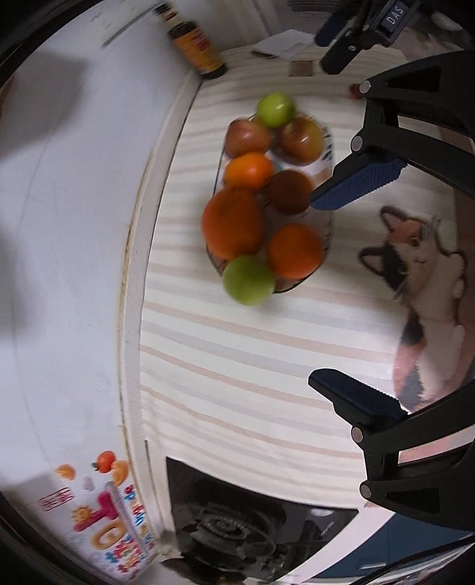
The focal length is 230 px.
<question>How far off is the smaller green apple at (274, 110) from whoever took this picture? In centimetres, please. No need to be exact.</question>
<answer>22 centimeters</answer>
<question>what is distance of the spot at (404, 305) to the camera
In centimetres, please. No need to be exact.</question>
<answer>23 centimeters</answer>
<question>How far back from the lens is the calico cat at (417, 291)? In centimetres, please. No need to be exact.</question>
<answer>22 centimeters</answer>
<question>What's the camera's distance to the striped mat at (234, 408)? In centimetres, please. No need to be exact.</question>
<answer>30 centimeters</answer>
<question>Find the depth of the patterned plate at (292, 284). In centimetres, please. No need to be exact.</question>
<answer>24 centimeters</answer>
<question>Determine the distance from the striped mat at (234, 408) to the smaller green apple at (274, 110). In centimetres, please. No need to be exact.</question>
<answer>42 centimeters</answer>
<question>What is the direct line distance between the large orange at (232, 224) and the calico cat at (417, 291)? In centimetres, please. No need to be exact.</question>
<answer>24 centimeters</answer>
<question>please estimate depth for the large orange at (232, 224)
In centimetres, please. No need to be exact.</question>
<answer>22 centimeters</answer>
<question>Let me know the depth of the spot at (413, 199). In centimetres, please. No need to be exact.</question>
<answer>22 centimeters</answer>
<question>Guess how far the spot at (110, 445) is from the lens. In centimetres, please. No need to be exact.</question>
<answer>29 centimeters</answer>
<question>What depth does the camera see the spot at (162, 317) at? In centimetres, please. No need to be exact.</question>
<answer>34 centimeters</answer>
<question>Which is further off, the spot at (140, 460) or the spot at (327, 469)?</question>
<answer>the spot at (140, 460)</answer>
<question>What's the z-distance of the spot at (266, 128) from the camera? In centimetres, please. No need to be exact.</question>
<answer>24 centimeters</answer>
